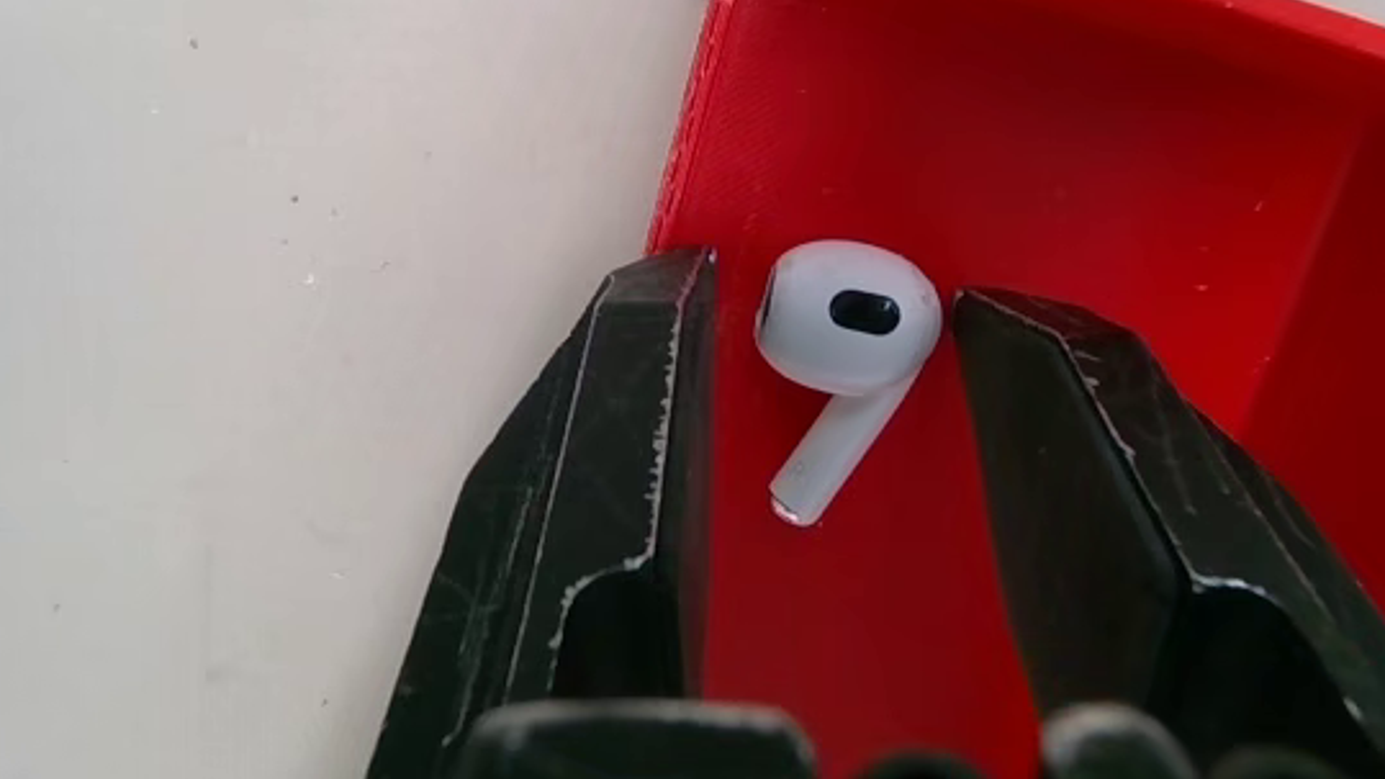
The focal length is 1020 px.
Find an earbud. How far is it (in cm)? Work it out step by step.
Location: (846, 317)
Endpoints: (757, 338), (890, 416)
Span in pixels = √((890 - 757)² + (416 - 338)²) = 154 px
Actual span ≈ 1.6 cm
Distance = focal length · actual span / span in pixels = 1020 · 1.6 / 154 = 10.6 cm
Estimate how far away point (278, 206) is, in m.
0.10
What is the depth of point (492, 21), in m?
0.10
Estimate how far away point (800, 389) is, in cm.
11.0
